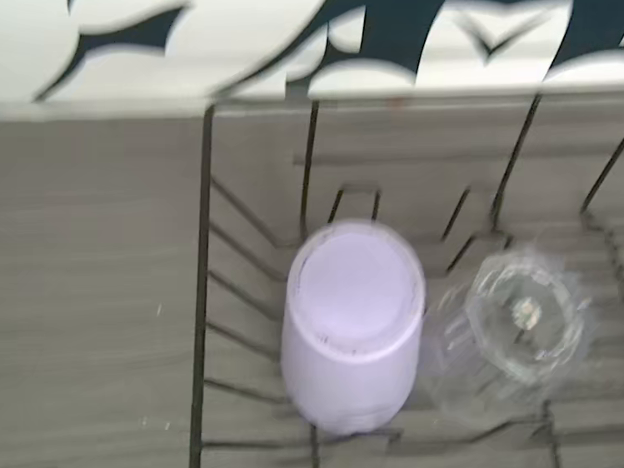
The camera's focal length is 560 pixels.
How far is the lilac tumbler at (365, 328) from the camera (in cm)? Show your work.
Physical size ≈ 5.8 cm
Edge pixels: (284, 321), (419, 334)
Apparent size = √((419 − 284)² + (334 − 321)²) = 136 px
Depth = focal length × physical size / apparent size = 560 × 5.8 / 136 = 23.9 cm
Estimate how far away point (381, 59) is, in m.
0.49
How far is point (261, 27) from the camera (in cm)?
45.0
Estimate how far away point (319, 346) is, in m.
0.23
